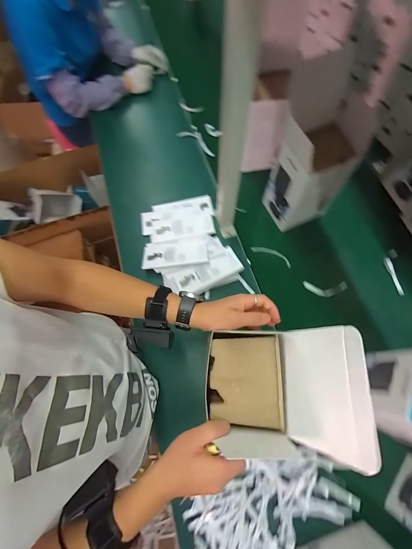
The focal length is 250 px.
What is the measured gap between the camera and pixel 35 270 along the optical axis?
1.051ft

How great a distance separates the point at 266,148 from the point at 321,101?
0.616 feet

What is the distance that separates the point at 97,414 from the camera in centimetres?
34.1

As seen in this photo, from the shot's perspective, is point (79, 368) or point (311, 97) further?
point (311, 97)

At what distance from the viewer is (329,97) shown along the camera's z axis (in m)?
0.69

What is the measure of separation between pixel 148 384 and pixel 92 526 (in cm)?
22.0

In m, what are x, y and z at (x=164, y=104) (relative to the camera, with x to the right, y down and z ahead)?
(-0.161, -0.666, 0.968)

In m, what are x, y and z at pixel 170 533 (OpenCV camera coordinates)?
(-0.155, 1.134, 1.084)

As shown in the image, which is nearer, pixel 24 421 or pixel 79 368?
pixel 24 421

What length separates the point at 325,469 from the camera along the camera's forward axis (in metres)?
0.52

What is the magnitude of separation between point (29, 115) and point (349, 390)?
200.5 centimetres

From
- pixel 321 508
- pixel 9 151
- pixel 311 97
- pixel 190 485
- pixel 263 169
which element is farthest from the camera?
pixel 9 151

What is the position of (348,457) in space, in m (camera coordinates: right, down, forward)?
(0.154, 0.198, 0.267)

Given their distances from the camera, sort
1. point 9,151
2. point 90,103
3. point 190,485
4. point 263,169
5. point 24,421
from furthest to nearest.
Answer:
point 9,151 → point 90,103 → point 263,169 → point 190,485 → point 24,421

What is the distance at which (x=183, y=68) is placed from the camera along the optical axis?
1.22m

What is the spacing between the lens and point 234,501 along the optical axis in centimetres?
50.6

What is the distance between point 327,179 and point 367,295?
0.79 metres

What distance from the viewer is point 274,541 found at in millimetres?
487

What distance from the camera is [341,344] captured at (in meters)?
0.30

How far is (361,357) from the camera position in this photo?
0.918 feet

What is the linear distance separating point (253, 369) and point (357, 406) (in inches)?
5.78

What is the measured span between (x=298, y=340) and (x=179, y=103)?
38.23 inches

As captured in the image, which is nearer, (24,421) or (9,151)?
(24,421)
